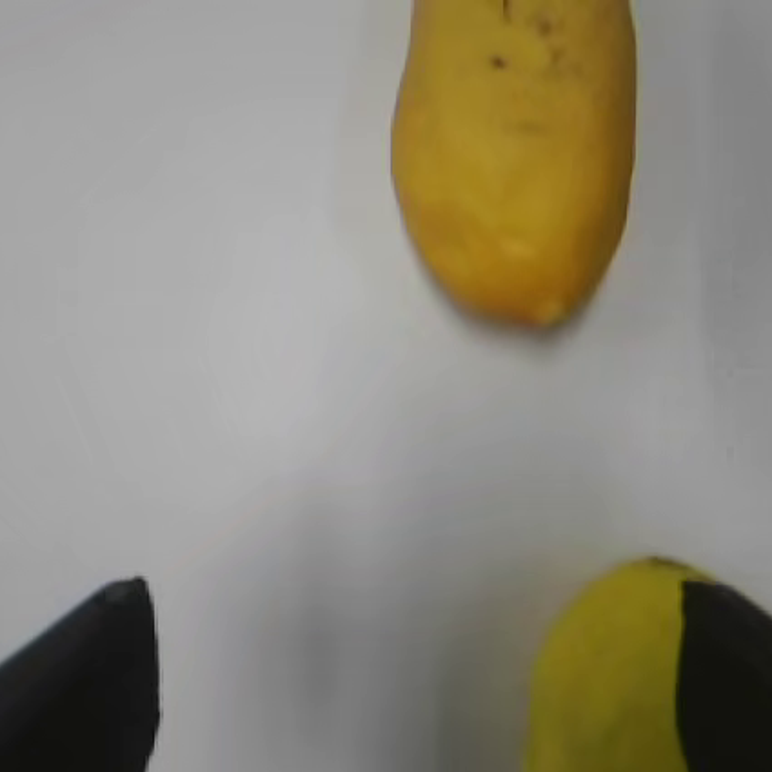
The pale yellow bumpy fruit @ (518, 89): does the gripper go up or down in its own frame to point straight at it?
up
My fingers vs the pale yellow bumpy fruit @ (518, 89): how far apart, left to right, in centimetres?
right 2.4 centimetres
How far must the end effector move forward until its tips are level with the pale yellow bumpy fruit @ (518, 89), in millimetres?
112 millimetres
